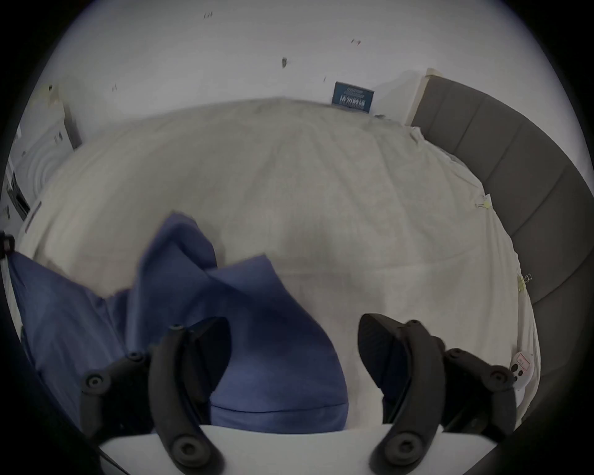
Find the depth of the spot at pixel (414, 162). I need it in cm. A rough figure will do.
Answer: 30
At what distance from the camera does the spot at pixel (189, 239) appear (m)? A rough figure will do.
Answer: 0.10
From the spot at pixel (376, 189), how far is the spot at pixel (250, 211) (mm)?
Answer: 168
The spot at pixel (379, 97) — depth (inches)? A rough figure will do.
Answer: 22
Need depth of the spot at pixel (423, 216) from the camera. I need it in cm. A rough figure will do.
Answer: 20
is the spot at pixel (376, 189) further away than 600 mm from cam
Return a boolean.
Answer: false
